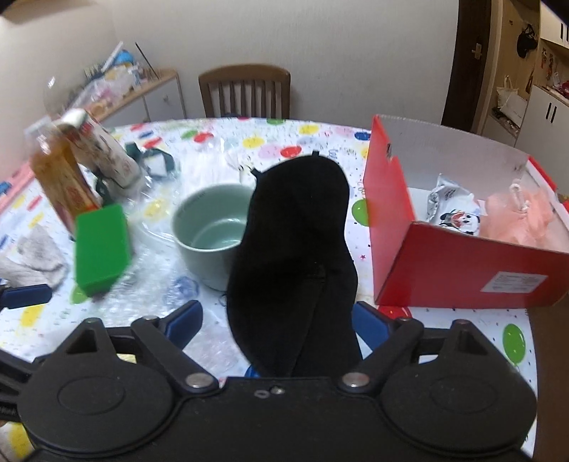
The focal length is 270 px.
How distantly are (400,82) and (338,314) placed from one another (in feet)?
3.607

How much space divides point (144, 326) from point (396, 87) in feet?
3.952

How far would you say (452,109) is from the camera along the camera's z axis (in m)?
2.047

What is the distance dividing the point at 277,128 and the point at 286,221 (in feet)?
1.182

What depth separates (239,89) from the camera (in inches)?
40.64

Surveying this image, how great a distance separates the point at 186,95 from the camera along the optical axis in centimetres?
108.5

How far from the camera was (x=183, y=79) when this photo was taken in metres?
1.020

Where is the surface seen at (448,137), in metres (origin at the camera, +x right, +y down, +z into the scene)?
(0.219, -0.137, 0.274)

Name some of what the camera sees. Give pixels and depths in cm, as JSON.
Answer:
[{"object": "green cup", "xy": [210, 231], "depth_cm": 26.1}, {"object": "red box", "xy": [462, 269], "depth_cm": 16.6}, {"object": "printed pouch", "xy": [455, 210], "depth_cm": 26.1}, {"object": "black soft eye mask", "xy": [294, 248], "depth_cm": 20.3}, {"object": "wooden chair", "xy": [245, 92], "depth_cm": 103.7}]

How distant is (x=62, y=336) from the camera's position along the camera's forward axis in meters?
0.202

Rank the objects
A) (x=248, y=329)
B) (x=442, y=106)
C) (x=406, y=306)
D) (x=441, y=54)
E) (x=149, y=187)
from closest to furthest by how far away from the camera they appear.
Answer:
(x=248, y=329), (x=406, y=306), (x=149, y=187), (x=441, y=54), (x=442, y=106)

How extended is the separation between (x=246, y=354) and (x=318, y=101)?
3.674 feet

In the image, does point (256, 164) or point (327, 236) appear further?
point (256, 164)

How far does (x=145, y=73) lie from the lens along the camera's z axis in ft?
3.007

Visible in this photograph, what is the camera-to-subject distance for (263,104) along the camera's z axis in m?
1.048

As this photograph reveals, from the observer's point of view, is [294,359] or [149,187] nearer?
[294,359]

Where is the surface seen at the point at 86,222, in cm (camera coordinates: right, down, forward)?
(-22.9, -2.4, 25.4)

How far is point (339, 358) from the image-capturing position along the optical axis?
189mm
